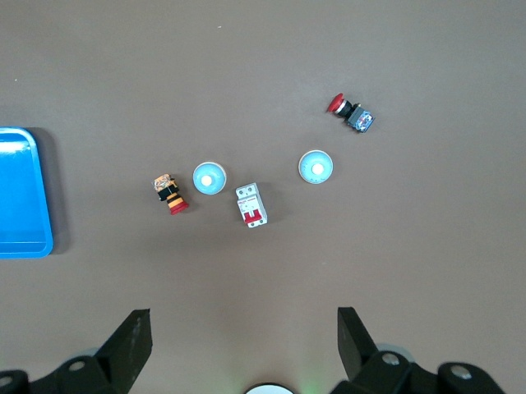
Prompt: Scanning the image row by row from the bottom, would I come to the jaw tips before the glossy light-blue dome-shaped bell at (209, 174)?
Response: Yes.

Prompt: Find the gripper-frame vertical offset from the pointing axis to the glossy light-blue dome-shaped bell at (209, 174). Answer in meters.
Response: Move 0.054 meters up.

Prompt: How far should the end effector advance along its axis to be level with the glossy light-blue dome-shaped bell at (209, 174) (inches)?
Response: 17.0 inches along the approach axis.

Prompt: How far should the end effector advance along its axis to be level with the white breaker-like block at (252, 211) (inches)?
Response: 16.0 inches along the approach axis.

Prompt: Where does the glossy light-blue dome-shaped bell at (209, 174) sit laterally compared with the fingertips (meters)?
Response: It's 0.087 meters to the left.

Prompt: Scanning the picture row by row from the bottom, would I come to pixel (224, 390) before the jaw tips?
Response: Yes.

